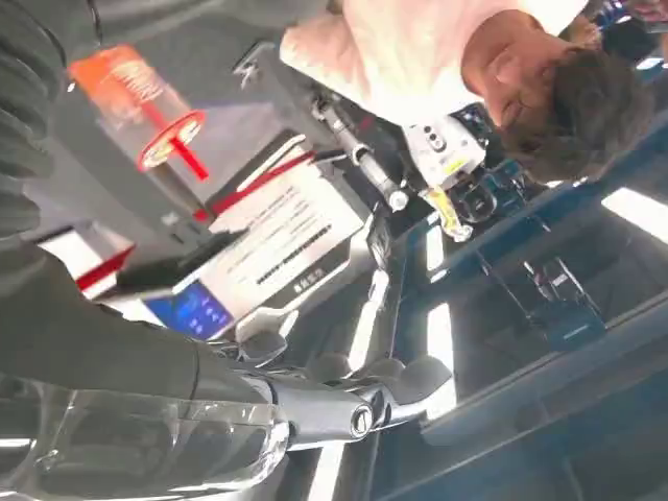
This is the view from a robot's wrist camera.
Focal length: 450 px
The distance from the camera to point (334, 190) is 5.61 m.
Of point (176, 238) and point (302, 191), the one with the larger depth is point (302, 191).
In camera coordinates, point (361, 136) has a depth of 2.16 m.
The camera sees point (384, 183) at a depth of 2.02 m.
